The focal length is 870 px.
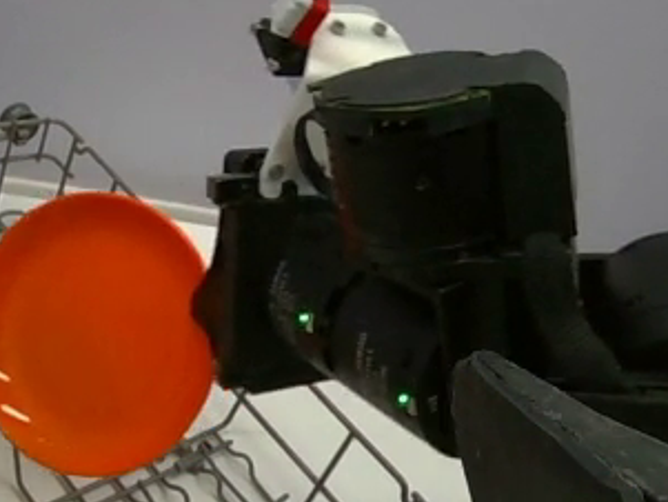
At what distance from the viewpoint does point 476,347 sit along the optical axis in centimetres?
26.1

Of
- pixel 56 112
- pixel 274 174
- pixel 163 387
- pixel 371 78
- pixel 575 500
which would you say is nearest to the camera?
pixel 575 500

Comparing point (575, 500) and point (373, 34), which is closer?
point (575, 500)

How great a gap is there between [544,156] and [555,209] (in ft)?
0.052

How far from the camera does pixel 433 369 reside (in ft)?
0.866

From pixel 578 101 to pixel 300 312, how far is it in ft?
2.117

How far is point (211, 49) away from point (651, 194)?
53.6 cm

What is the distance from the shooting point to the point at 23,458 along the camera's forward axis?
0.530 m

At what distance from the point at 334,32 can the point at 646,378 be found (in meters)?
0.165

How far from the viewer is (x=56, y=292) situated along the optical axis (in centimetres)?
46.0

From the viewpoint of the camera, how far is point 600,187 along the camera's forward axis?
97.2 cm

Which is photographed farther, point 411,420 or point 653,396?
point 411,420

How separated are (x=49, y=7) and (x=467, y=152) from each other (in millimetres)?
526

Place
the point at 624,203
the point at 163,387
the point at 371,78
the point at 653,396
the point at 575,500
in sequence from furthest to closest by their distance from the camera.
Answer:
the point at 624,203 > the point at 163,387 > the point at 371,78 > the point at 653,396 > the point at 575,500

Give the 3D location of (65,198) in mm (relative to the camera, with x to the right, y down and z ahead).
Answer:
(-142, -28, 449)

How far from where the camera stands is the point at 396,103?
237mm

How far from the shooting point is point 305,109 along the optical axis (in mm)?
316

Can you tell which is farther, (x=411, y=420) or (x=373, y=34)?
(x=373, y=34)

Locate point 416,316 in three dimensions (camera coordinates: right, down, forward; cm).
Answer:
(2.5, 2.0, 27.2)

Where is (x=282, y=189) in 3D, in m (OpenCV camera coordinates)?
(-0.020, -0.023, 0.332)

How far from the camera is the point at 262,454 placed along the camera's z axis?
24.43 inches

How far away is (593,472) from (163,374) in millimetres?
370

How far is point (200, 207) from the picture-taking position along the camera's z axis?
837 mm
